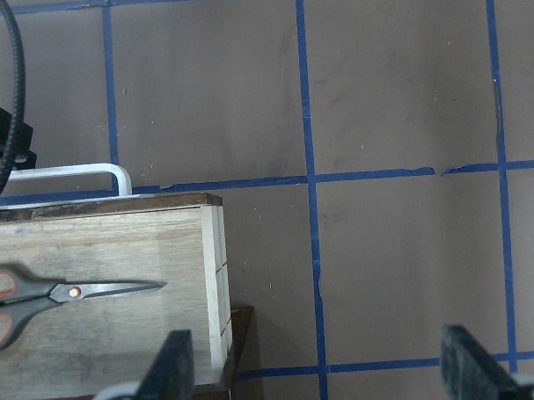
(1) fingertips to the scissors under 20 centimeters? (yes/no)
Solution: No.
